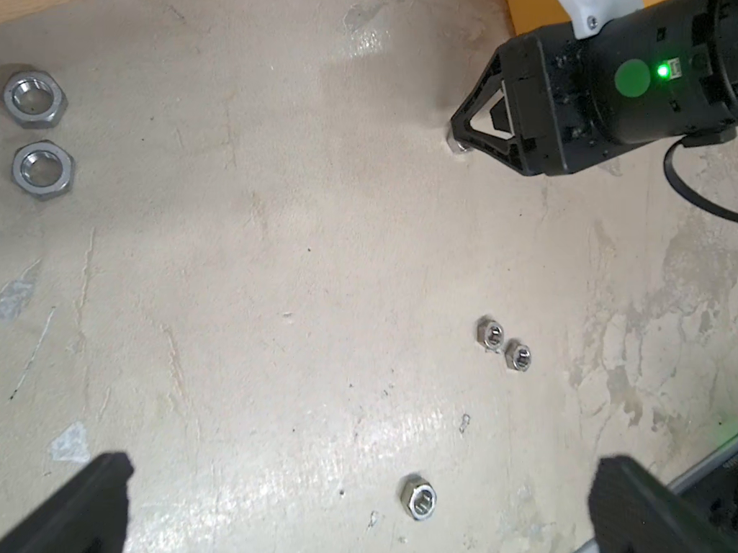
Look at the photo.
### Which direction and how far sideways to align the fingertips with the end nut @ (42, 164)?
A: right 158 mm
B: left 158 mm
B: left 158 mm

### How much reach is still needed along the approach axis to get level with the end nut @ (42, 164)?
A: 245 mm
B: 153 mm
B: 153 mm

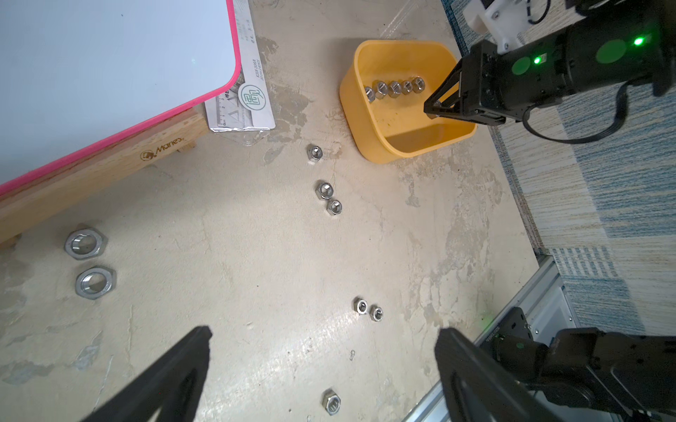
### Which direction and how far sideways to align the fingertips with the shallow yellow-orange plastic tray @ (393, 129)?
A: right 107 mm
B: left 107 mm
A: right 107 mm

### How much reach is still needed along the approach axis to get level with the whiteboard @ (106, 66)?
A: 54 mm
B: 116 mm
C: 542 mm
D: 251 mm
B: 116 mm

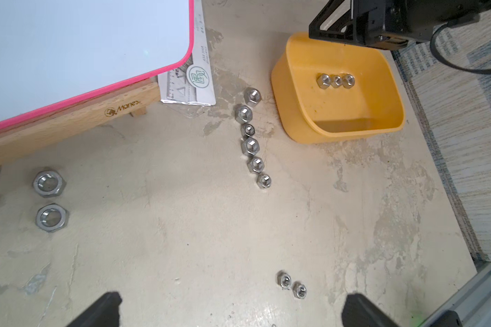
### Which direction and how far sideways to align the fingertips with the whiteboard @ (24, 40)?
A: left 152 mm
B: right 152 mm
A: left 152 mm

### How much reach is still needed along the approach axis to get level with the shallow yellow-orange plastic tray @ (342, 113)?
A: 552 mm
B: 809 mm
C: 257 mm
D: 376 mm
D: 376 mm

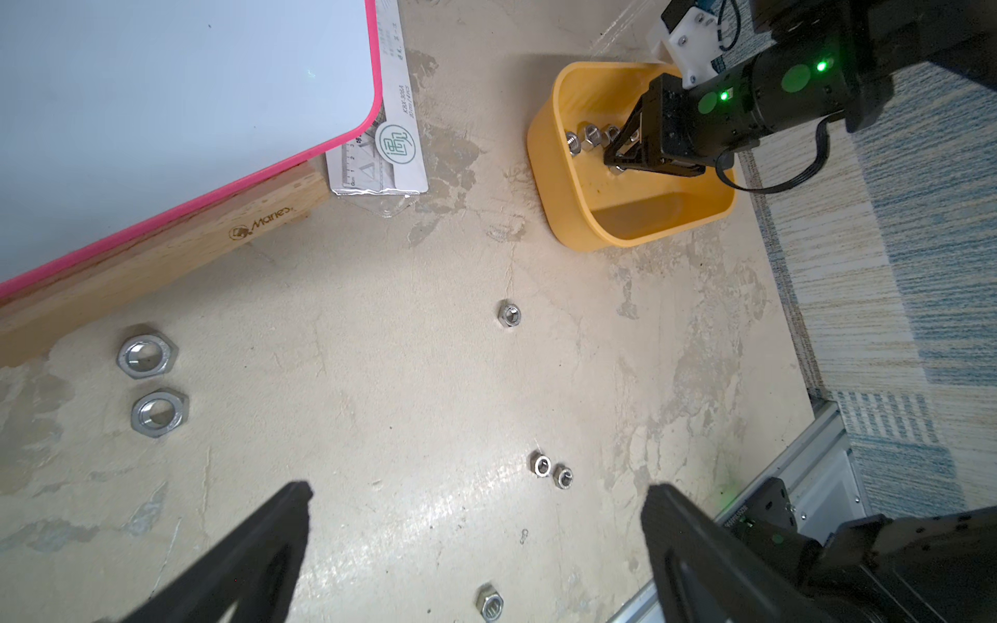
### Which direction and how far sideways to align the fingertips with the shallow yellow-orange plastic tray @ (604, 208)?
A: left 130 mm
B: right 130 mm
B: right 130 mm

### How much reach is still needed along the approach axis to get level with the end nut @ (157, 409)?
A: 61 mm
B: 96 mm
B: 96 mm

